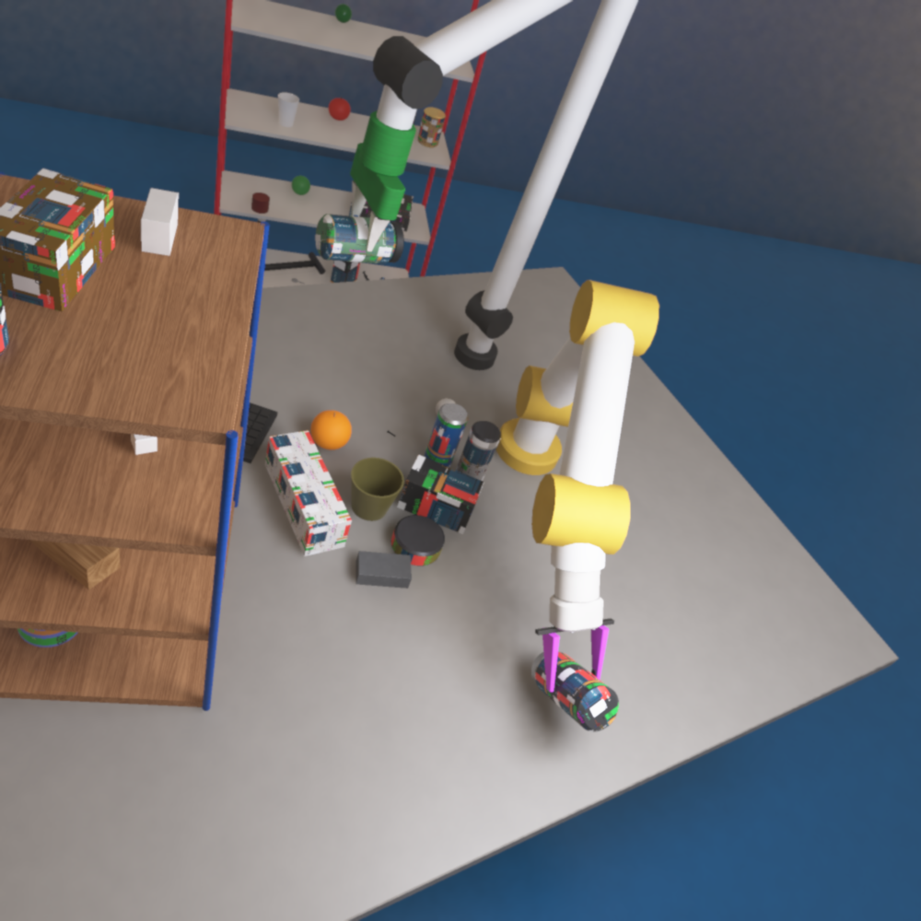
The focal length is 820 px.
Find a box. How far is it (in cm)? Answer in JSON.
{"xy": [307, 493], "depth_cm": 129.8}
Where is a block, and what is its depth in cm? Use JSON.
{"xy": [383, 569], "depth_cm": 129.0}
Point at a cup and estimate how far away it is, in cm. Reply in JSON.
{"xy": [374, 483], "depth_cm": 141.0}
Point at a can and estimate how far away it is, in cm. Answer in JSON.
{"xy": [447, 434], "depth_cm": 142.7}
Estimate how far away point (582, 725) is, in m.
1.095
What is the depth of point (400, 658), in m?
1.222
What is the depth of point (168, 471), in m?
0.900
